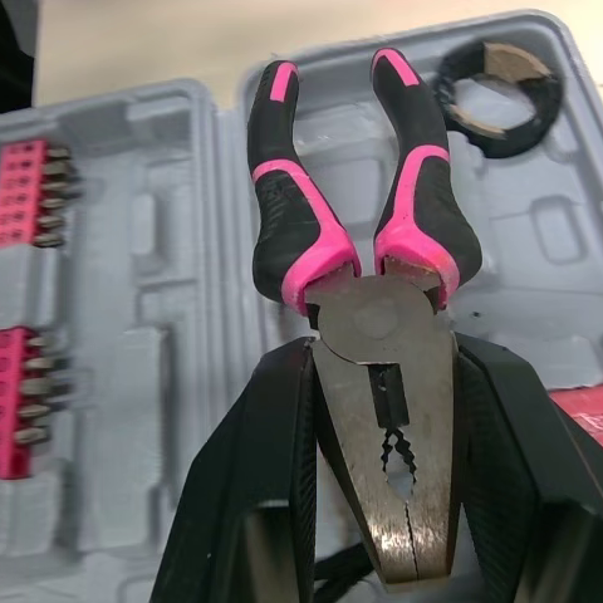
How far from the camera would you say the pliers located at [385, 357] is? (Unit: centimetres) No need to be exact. 8 centimetres.
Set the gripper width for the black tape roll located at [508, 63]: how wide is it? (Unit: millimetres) 47 millimetres.
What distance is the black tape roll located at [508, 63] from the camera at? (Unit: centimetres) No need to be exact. 18 centimetres.
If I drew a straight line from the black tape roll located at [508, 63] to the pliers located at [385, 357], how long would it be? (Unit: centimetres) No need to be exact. 15 centimetres.
